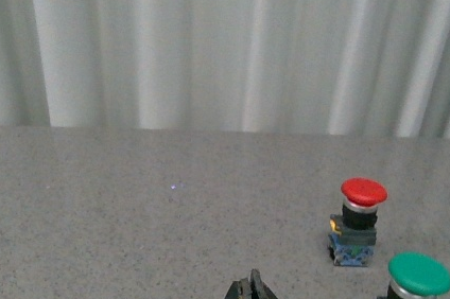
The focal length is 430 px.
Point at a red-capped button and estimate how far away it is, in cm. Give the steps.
Position in the image: (362, 191)
Endpoints: (343, 191), (386, 191)
Span in pixels = 386 − 343 = 43 px
Physical span ≈ 3.6 cm
Depth = focal length × physical span ÷ span in pixels = 430 × 3.6 ÷ 43 = 36.0 cm
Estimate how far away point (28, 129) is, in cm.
67.7
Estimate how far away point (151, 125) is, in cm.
67.8
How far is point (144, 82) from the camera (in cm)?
64.4
